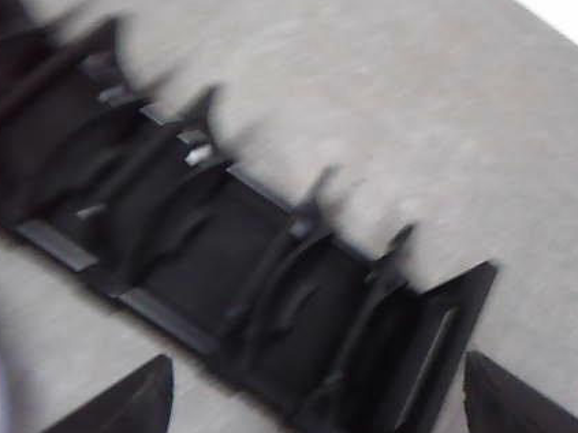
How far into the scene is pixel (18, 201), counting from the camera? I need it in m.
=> 0.311 metres
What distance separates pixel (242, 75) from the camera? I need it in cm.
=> 43.7 centimetres
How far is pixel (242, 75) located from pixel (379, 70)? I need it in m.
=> 0.114 metres
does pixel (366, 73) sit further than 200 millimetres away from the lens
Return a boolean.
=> true
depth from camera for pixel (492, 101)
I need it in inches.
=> 20.0 inches
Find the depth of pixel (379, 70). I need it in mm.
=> 482 millimetres
